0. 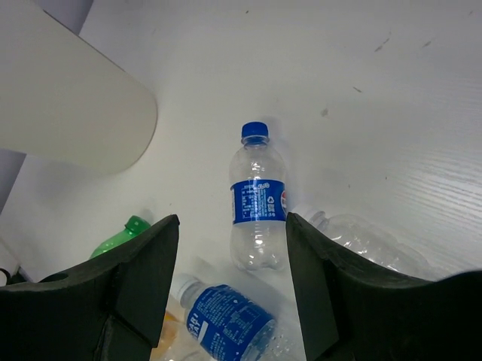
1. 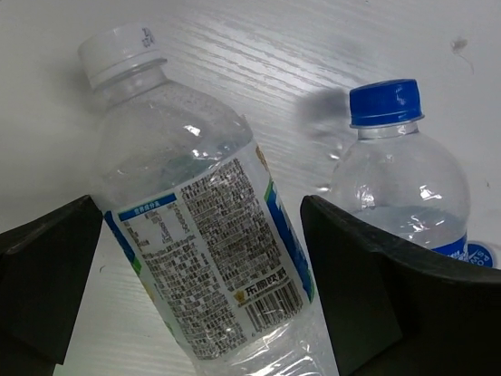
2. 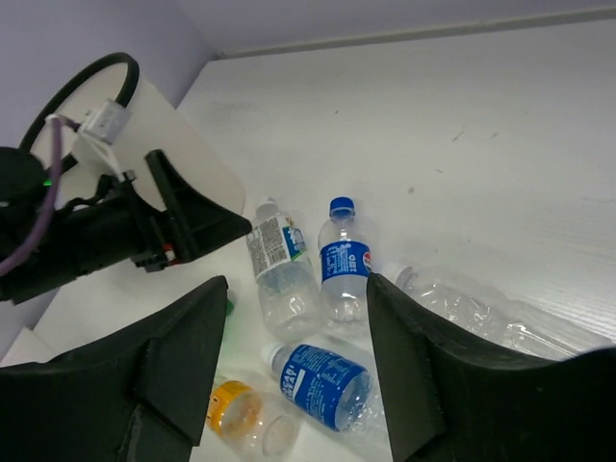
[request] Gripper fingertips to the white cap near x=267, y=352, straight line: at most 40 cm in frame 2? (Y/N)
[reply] Y.
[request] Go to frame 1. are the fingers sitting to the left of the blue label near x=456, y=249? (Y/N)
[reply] Y.
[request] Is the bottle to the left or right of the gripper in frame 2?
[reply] left
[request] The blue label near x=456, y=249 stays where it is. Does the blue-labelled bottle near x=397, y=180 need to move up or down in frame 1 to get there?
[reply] down
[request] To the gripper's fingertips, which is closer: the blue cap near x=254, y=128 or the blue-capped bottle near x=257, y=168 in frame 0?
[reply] blue-capped bottle
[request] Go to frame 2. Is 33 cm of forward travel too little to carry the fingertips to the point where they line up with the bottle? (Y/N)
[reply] N.
